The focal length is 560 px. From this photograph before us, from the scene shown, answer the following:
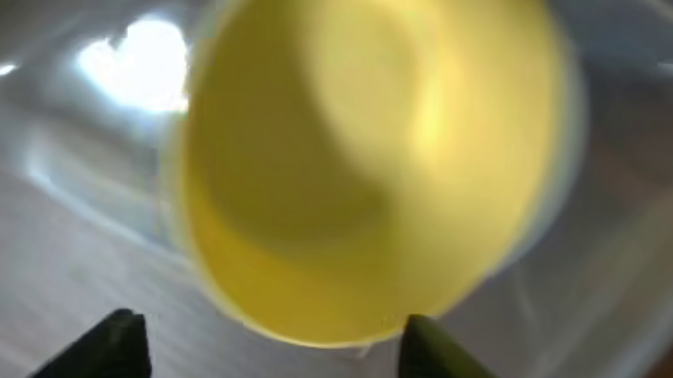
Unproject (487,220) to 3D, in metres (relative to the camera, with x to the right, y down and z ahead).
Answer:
(0.046, 0.009, 0.182)

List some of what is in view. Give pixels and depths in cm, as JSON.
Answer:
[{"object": "yellow bowl", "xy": [375, 119], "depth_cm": 19.9}]

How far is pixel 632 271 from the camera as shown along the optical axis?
25.4 cm

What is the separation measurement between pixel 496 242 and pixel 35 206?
19.2cm

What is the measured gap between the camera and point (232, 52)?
0.574 feet

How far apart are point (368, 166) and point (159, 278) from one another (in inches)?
4.47

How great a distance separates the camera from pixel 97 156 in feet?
0.76

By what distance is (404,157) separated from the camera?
0.661 feet

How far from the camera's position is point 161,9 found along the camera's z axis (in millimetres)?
213

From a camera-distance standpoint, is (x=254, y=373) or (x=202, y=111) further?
(x=254, y=373)

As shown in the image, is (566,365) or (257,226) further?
(566,365)

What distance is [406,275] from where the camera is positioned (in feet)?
0.62

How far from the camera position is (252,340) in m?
0.26

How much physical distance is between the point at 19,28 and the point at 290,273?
15.1 cm

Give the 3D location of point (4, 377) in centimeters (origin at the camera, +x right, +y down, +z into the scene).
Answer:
(-16.5, 9.4, 26.4)

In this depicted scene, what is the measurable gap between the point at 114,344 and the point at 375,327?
115 millimetres

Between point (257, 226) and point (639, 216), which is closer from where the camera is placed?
point (257, 226)

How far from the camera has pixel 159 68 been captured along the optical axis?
22.0 centimetres
